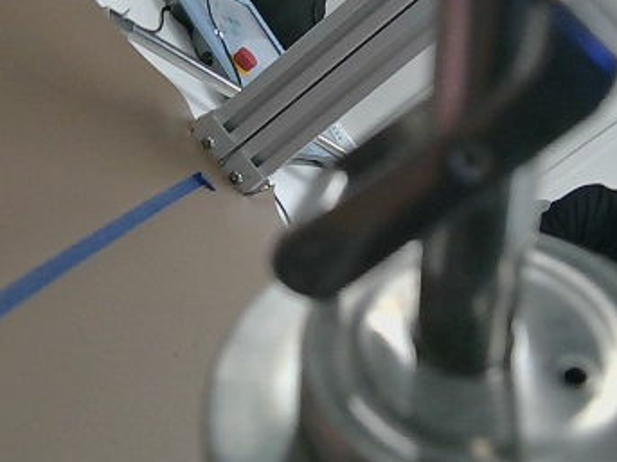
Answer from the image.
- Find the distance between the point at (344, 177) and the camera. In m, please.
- 0.143 meters
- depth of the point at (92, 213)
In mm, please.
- 468 millimeters
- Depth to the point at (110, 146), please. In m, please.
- 0.525 meters
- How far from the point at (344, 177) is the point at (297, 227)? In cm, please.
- 1.3 centimeters
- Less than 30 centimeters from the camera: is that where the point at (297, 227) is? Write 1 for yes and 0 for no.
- 1
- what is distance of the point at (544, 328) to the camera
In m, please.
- 0.152 meters
